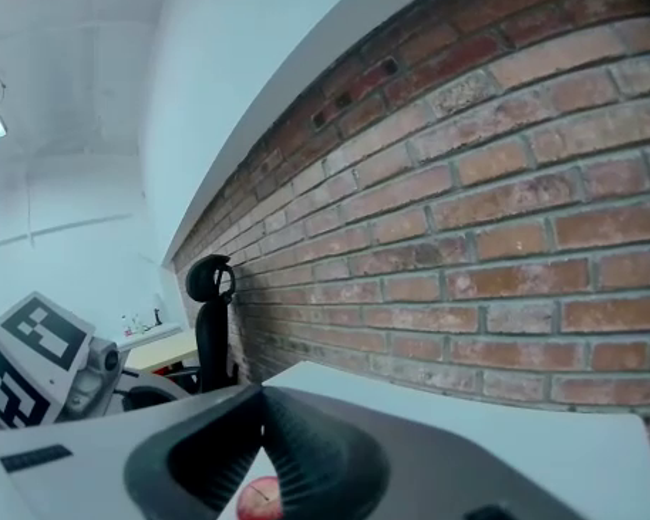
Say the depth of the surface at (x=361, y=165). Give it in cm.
43
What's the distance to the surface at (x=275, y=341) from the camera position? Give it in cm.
76
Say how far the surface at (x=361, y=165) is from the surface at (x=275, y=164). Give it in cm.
29
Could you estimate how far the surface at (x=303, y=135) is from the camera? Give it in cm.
51
